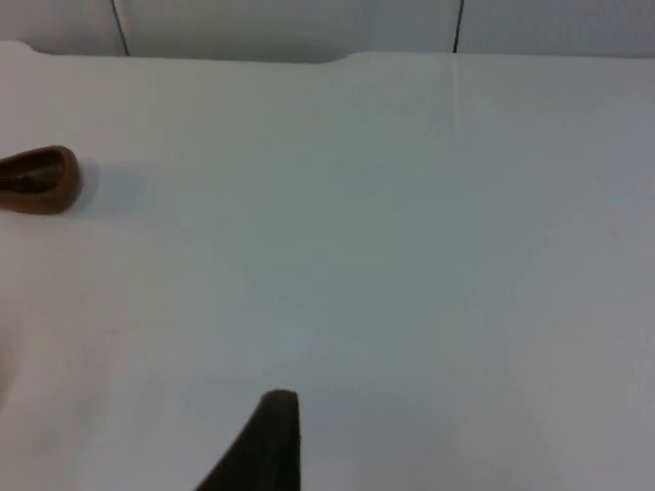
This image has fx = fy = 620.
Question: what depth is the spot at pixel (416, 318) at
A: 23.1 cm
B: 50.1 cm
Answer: B

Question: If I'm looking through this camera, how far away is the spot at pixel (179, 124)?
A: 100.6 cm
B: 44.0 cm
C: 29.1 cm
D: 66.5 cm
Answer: D

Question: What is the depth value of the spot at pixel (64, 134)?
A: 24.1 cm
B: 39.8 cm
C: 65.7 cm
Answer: C

